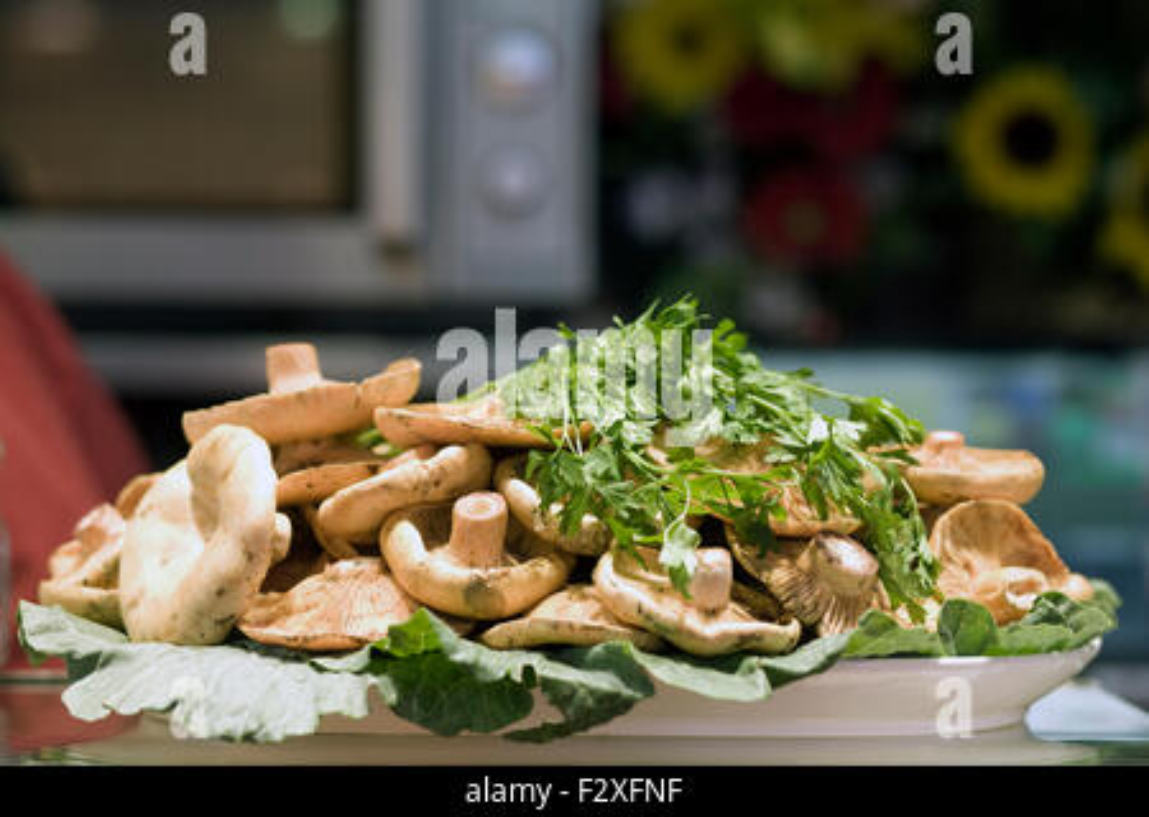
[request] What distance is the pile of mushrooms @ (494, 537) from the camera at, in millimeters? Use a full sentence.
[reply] Looking through the camera, the pile of mushrooms @ (494, 537) is about 788 mm away.
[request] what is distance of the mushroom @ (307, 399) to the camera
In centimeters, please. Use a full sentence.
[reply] From where the picture was taken, the mushroom @ (307, 399) is about 83.5 cm away.
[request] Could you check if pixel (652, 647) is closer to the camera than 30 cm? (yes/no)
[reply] No
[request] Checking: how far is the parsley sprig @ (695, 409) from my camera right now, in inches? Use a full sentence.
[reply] In camera coordinates, the parsley sprig @ (695, 409) has a depth of 32.6 in.
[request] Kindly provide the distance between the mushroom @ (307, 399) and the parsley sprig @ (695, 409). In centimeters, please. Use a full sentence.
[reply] The parsley sprig @ (695, 409) lies at a distance from the mushroom @ (307, 399) of about 14.7 cm.
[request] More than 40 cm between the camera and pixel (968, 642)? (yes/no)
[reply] Yes
